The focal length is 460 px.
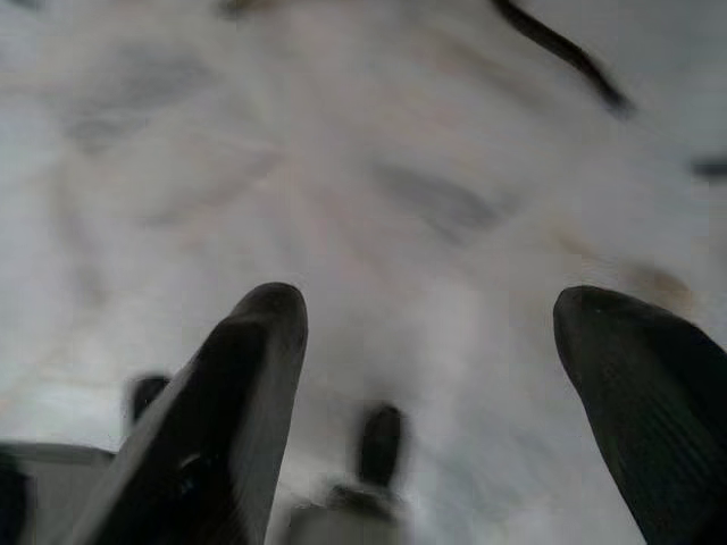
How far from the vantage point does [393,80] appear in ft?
2.48

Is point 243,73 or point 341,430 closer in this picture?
point 341,430

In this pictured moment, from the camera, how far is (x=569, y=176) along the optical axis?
726mm

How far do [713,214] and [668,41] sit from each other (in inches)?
11.83

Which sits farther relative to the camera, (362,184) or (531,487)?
(362,184)

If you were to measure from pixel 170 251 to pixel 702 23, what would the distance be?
0.95 metres

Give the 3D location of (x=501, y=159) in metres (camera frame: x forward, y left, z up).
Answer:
(0.731, -0.221, 0.177)

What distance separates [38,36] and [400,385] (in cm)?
88.2

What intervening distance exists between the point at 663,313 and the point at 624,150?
2.559ft

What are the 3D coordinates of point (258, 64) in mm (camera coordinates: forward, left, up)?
(771, 177, 349)

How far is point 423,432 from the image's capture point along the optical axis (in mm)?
608

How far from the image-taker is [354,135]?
0.74 metres

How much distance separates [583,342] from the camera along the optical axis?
88 mm

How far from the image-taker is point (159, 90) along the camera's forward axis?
0.78 m

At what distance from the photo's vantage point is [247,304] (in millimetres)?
88

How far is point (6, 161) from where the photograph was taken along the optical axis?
2.611ft

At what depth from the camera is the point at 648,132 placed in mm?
739

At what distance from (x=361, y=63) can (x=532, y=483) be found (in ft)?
2.23

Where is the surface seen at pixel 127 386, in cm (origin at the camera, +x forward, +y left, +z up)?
(66.5, 34.2, -16.9)

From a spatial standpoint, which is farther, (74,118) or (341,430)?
(74,118)

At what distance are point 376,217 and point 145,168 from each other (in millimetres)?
395
